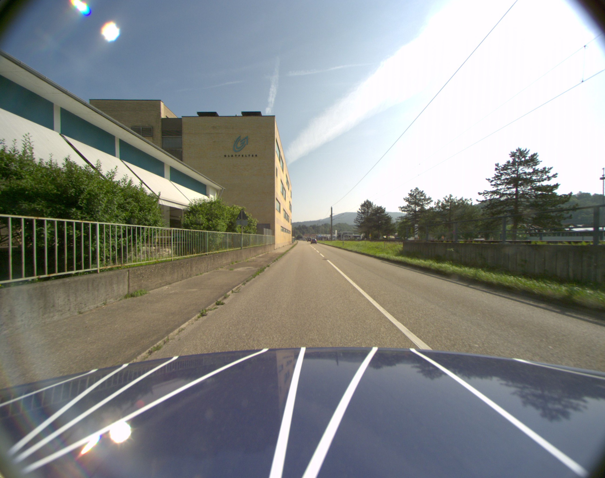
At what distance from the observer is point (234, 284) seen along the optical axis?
25.4ft

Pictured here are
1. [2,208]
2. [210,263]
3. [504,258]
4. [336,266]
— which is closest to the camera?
[2,208]

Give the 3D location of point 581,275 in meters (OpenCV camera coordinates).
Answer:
(7.00, 0.87, 5.35)

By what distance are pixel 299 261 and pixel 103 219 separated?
11.5 metres

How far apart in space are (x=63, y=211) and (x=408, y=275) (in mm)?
11363

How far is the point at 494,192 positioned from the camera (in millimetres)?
26078

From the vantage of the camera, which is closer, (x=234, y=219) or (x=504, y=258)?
(x=504, y=258)

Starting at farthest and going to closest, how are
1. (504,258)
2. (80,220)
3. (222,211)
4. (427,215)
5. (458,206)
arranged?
(427,215)
(458,206)
(222,211)
(504,258)
(80,220)

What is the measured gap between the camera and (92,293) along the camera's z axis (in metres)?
4.30

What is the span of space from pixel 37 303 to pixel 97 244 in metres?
2.20

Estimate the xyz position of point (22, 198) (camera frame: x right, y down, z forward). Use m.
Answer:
(-5.53, -0.84, 4.18)

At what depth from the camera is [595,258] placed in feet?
16.7

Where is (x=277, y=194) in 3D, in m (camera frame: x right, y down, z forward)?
(-3.85, -6.86, 31.06)

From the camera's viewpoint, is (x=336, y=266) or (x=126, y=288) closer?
(x=126, y=288)

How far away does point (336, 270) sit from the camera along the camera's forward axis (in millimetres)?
11071

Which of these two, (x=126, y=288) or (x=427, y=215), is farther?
(x=427, y=215)

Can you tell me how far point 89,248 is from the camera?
5227 mm

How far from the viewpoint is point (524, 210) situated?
23.4 metres

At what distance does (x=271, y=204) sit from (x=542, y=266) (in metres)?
26.5

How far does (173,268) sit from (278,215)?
25.3 meters

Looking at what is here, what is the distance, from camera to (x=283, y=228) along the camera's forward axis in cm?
4113

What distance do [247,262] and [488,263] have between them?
12.5 meters

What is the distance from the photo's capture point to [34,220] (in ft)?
15.9
